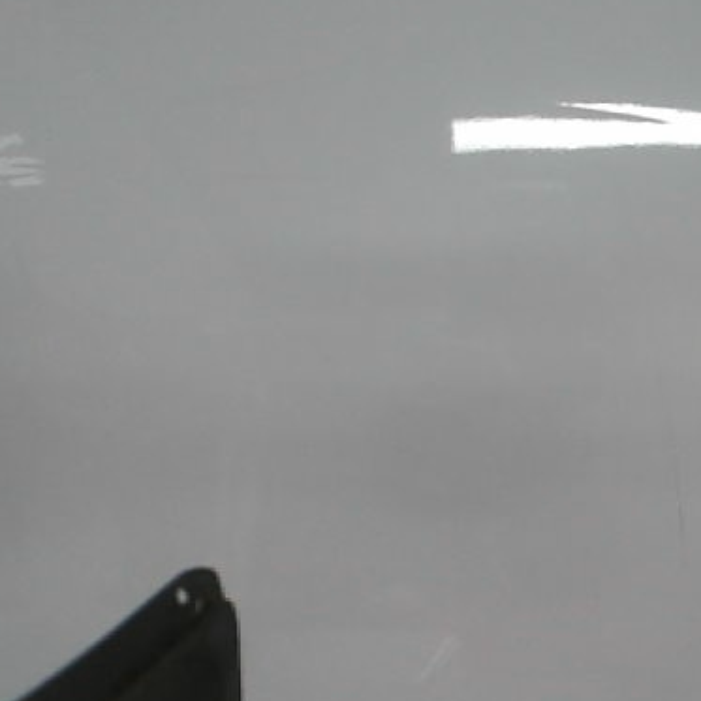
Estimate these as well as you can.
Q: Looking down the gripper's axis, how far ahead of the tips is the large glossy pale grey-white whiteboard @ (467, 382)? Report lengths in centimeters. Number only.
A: 26.4
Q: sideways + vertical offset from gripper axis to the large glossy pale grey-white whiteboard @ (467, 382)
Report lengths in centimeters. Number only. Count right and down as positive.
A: -0.8, 6.8
